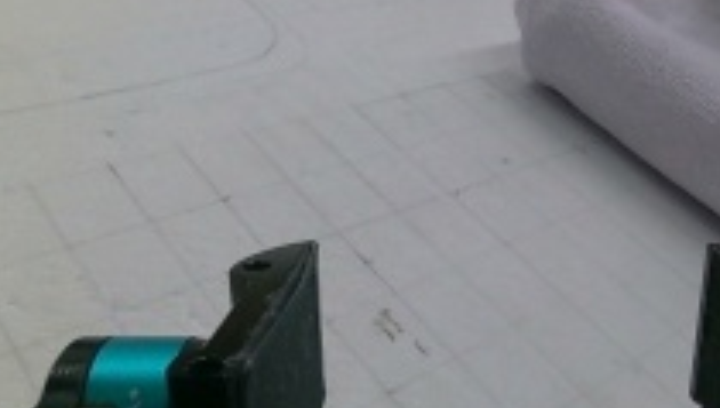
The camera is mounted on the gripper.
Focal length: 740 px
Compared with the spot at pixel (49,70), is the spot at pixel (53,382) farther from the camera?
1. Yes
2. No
2
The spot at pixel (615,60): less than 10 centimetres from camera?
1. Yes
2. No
2
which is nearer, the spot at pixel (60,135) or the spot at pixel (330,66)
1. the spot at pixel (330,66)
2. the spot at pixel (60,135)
2
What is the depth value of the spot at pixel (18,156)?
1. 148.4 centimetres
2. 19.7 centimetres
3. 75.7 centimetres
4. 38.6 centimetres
2
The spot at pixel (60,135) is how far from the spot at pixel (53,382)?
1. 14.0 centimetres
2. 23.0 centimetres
1
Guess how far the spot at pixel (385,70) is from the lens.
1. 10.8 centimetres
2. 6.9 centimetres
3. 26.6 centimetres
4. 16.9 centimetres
3
